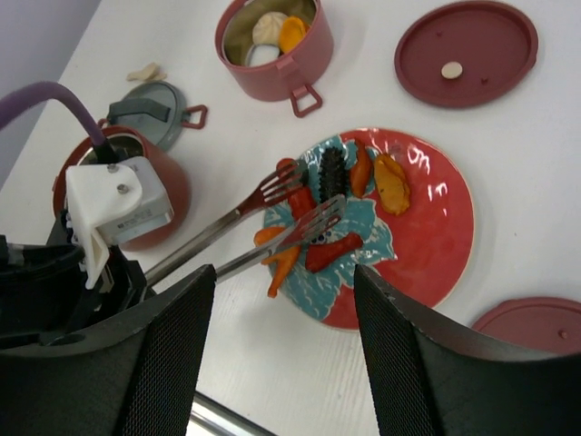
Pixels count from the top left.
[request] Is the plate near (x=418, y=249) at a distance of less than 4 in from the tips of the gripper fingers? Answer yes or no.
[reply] no
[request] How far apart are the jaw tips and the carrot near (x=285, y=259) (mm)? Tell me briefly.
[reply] Right now, the carrot near (x=285, y=259) is 217 mm from the gripper tips.
